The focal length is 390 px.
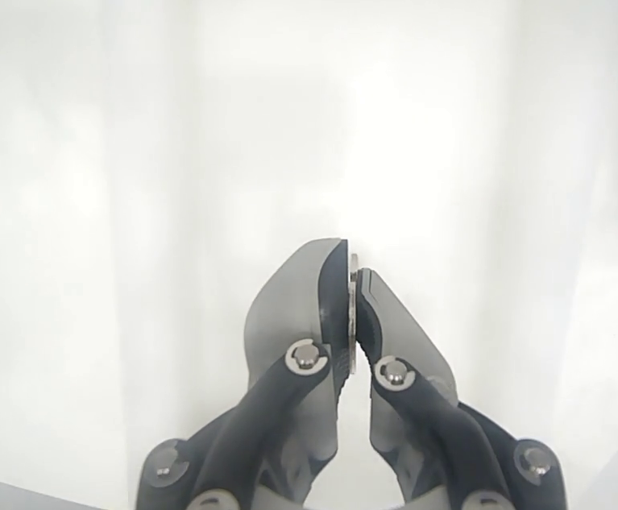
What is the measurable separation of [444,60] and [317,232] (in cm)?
10.1

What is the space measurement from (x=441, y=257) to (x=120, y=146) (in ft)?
0.56

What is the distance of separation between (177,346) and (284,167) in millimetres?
126

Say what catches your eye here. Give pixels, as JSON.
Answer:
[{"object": "key", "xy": [353, 311]}]

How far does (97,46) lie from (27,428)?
0.25 m

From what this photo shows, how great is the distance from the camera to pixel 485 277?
8.10 inches

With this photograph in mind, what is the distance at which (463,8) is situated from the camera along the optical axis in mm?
162

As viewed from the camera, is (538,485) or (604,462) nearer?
(538,485)

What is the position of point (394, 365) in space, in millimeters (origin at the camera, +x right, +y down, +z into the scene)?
(20, 26, 89)

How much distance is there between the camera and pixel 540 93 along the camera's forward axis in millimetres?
171

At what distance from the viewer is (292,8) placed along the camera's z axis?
170 mm

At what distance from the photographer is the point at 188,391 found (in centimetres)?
25.1

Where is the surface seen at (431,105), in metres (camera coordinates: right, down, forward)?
(0.057, -0.070, 0.178)

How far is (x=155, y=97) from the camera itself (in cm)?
18.8

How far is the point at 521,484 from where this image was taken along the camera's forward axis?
6.4cm

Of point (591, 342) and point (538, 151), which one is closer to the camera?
point (538, 151)

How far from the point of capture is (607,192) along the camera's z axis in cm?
18.1

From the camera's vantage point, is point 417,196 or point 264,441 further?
point 417,196
